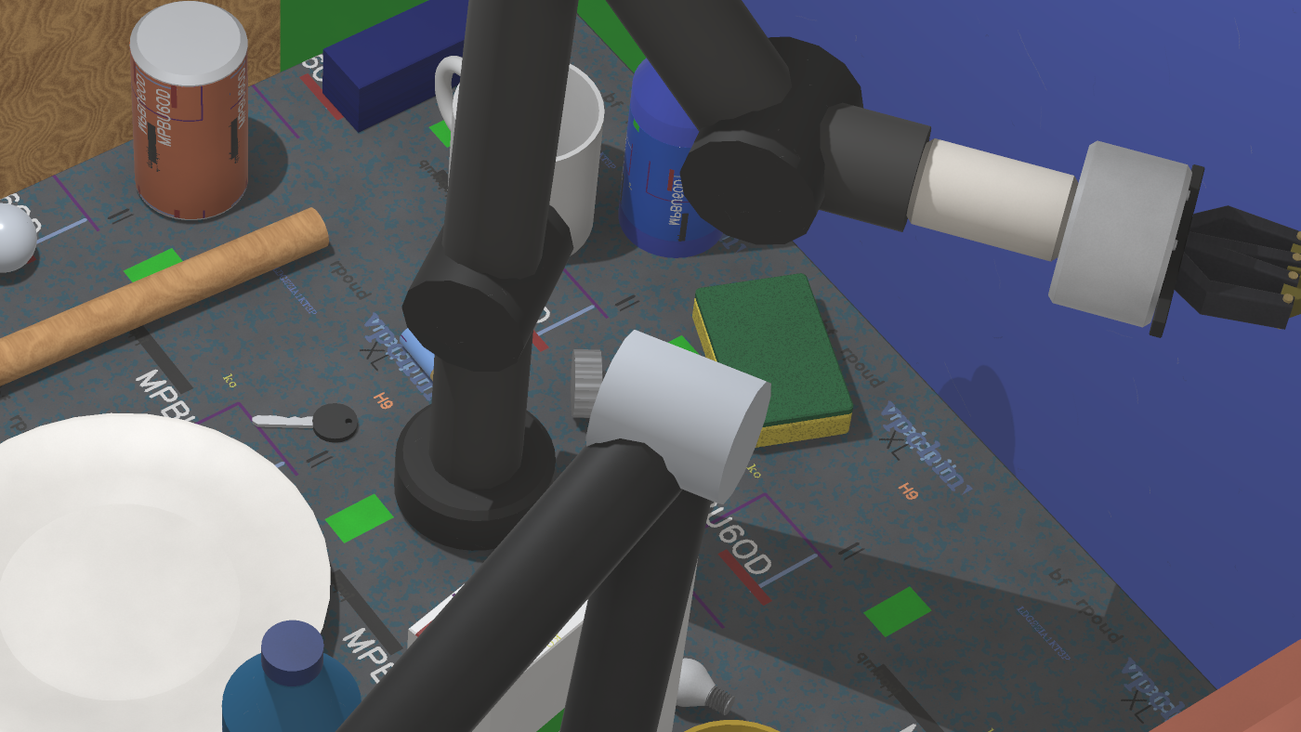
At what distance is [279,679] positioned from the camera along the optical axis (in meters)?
1.832

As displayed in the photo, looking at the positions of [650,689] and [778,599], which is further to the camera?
[778,599]

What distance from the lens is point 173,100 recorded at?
2.134 metres

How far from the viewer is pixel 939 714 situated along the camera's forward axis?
203.9 cm

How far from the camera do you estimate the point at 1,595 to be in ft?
6.674

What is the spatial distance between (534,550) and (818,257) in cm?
104.4

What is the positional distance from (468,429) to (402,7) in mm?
1391

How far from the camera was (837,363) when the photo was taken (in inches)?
84.85

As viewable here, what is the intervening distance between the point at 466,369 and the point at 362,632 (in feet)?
0.532

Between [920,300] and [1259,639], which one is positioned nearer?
[1259,639]

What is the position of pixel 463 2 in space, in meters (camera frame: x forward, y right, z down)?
(2.290, -0.113, -0.219)

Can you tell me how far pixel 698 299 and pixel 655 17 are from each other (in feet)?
1.519

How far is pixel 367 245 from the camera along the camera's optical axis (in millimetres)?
2215

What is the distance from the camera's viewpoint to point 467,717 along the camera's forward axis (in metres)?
1.589

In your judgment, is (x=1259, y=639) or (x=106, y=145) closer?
(x=1259, y=639)

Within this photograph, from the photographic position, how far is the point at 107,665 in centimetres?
201.1

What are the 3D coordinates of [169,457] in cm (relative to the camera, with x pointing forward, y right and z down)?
(208.8, -26.4, 5.0)

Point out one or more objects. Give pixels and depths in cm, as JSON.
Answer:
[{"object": "block", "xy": [393, 62], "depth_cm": 225.4}, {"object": "key", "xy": [321, 422], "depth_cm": 212.6}]
